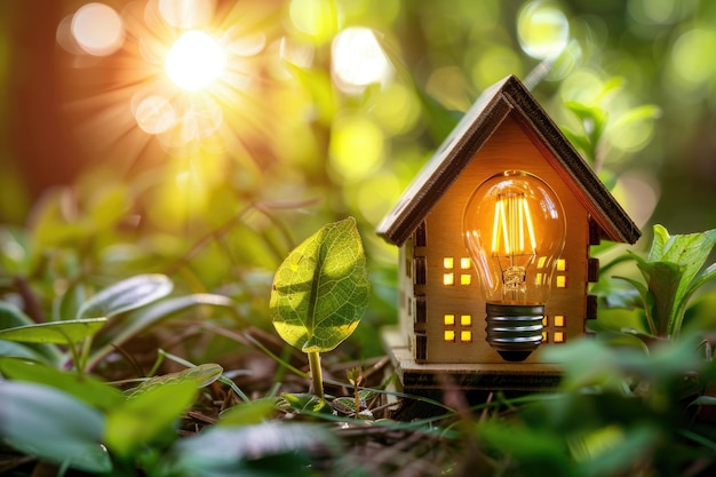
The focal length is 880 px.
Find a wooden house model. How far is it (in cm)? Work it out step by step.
Location: (451, 265)
Endpoints: (442, 387), (535, 101)
Size in the image = √((535 − 442)² + (387 − 101)²) = 301 px
Actual size ≈ 17.3 cm
Depth = focal length × actual size ÷ size in the image = 880 × 17.3 ÷ 301 = 50.6 cm
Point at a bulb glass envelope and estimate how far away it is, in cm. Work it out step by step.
Location: (515, 237)
Endpoints: (511, 171), (517, 303)
Size in the image = √((517 − 511)² + (303 − 171)²) = 132 px
Actual size ≈ 7.6 cm
Depth = focal length × actual size ÷ size in the image = 880 × 7.6 ÷ 132 = 50.7 cm
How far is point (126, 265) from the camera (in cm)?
72.1
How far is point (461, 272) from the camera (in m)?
0.515
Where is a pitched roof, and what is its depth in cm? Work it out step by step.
Location: (477, 137)
Endpoints: (427, 165), (591, 169)
Size in the image = √((591 − 427)² + (169 − 165)²) = 164 px
Actual size ≈ 9.1 cm
Depth = focal length × actual size ÷ size in the image = 880 × 9.1 ÷ 164 = 48.8 cm
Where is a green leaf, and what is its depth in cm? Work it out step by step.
Location: (156, 317)
Endpoints: (89, 358), (225, 296)
Size in the image = √((225 − 89)² + (358 − 296)²) = 149 px
Actual size ≈ 9.6 cm
Depth = focal length × actual size ÷ size in the image = 880 × 9.6 ÷ 149 = 56.7 cm
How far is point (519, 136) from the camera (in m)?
0.510
